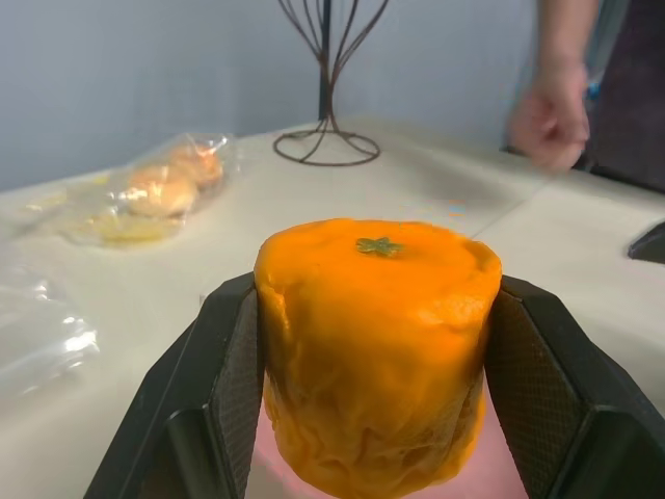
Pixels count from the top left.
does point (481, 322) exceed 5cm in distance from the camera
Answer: yes
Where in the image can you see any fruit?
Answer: (376, 363)
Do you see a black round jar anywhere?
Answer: no
